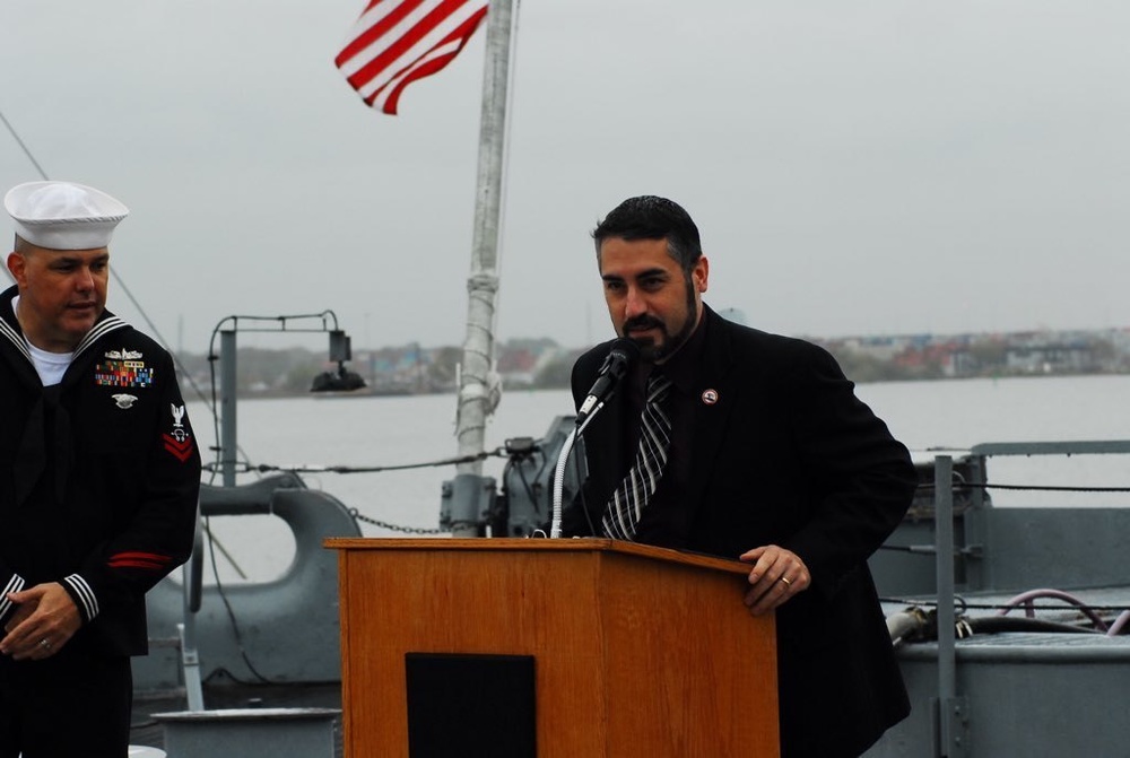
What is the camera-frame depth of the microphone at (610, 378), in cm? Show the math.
Edges: (630, 340), (584, 429)
Physical span across the line of sight: about 18.0 cm
Apparent span = sqrt((630 - 584)^2 + (429 - 340)^2) = 100 px
Focal length: about 3080 px
Depth = focal length * physical span / apparent span = 3080 * 18.0 / 100 = 554.4 cm
